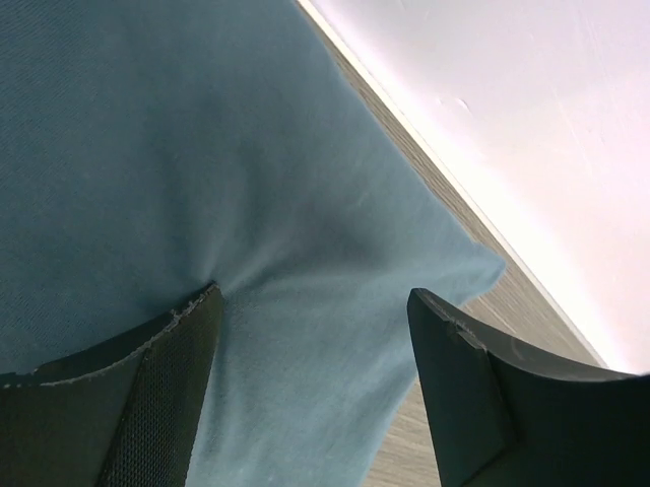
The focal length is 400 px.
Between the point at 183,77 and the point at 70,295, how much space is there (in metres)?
0.079

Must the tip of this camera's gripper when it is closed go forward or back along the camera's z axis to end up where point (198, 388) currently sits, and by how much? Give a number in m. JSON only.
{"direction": "back", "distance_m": 0.026}

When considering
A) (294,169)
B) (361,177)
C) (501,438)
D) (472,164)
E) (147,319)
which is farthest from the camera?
(472,164)

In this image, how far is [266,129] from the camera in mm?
150

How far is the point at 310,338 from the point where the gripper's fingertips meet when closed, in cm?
4.3

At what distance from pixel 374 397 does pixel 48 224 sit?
17.1 cm

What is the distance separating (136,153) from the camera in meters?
0.128

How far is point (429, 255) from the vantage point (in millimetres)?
219

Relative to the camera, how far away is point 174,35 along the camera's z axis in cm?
12.6

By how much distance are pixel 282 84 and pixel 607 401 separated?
0.139 meters

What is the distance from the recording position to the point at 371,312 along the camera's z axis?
202mm

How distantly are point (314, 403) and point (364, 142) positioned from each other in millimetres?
126

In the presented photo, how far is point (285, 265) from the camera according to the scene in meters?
0.167

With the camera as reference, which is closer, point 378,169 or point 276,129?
point 276,129

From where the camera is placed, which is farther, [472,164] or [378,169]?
[472,164]

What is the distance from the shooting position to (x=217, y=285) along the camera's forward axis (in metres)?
0.151

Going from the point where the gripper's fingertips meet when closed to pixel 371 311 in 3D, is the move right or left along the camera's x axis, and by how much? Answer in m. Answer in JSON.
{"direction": "right", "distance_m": 0.026}

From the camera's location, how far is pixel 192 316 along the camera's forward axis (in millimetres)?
117

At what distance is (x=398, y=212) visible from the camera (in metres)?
0.199

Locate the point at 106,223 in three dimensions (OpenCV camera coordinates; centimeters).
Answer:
(-7.1, -0.7, 12.8)

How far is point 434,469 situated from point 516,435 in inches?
9.47

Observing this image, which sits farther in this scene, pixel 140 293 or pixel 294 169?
pixel 294 169

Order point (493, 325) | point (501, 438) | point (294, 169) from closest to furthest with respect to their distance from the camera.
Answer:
1. point (501, 438)
2. point (294, 169)
3. point (493, 325)

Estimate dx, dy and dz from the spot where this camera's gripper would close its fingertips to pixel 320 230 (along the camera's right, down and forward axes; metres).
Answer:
(0.001, -0.025, 0.023)

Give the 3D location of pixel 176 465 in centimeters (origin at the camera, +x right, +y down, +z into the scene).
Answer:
(-3.9, 5.8, 10.4)

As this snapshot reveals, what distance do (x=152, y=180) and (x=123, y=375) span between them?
7.6 cm

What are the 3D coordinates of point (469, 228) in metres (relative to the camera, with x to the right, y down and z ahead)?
(0.096, -0.011, 0.265)
